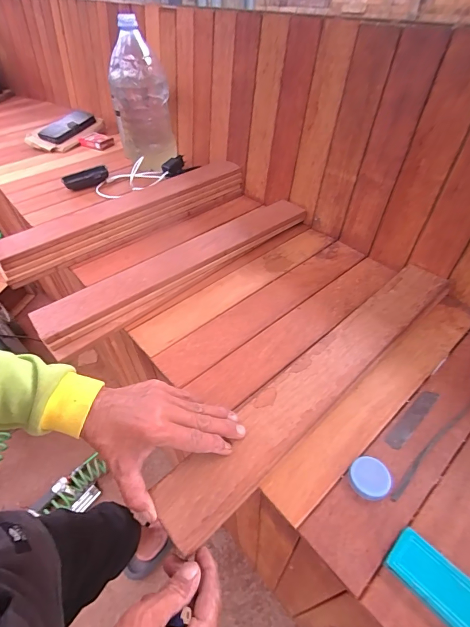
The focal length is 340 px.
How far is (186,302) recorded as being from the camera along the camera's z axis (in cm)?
54.4

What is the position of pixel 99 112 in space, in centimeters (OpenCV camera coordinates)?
(-50.5, -74.6, 124.6)

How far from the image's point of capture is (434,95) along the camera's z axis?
435 mm

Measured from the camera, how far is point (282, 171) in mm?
694

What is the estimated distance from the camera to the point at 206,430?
334 mm

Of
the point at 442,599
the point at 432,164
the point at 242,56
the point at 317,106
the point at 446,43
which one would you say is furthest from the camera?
the point at 242,56

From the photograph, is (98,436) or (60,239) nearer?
(98,436)

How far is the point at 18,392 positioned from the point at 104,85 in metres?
1.21

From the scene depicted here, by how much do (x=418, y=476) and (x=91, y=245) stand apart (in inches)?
23.93

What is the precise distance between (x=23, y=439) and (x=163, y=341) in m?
1.12

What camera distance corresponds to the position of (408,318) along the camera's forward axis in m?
0.47

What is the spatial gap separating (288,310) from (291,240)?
191 millimetres

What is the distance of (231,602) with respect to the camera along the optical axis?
2.998 ft

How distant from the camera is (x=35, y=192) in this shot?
0.82 meters

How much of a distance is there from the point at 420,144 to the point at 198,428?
0.49 meters

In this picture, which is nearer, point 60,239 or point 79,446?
point 60,239

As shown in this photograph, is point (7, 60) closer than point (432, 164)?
No

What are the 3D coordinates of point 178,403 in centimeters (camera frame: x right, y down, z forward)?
(-5.7, 9.2, 34.3)

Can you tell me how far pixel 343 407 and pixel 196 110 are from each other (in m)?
0.78

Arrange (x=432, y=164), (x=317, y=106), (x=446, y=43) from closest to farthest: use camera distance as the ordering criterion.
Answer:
(x=446, y=43), (x=432, y=164), (x=317, y=106)

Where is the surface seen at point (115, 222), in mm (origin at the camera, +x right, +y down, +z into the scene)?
(-226, -172, 636)

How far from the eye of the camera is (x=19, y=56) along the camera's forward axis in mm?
1395

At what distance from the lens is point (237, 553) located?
1.00 metres
